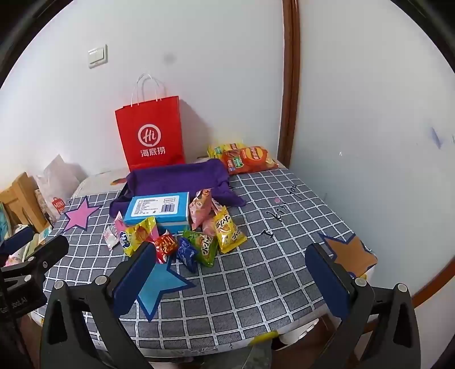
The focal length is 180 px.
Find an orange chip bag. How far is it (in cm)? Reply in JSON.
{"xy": [252, 159], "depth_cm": 61.3}
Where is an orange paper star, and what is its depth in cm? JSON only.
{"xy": [353, 255], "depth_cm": 30.9}
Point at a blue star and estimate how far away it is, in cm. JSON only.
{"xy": [161, 281], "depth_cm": 28.1}
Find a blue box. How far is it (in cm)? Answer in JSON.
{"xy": [168, 208], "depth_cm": 37.3}
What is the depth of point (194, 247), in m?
0.305
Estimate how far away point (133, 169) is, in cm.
59.8
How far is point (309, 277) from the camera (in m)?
0.283
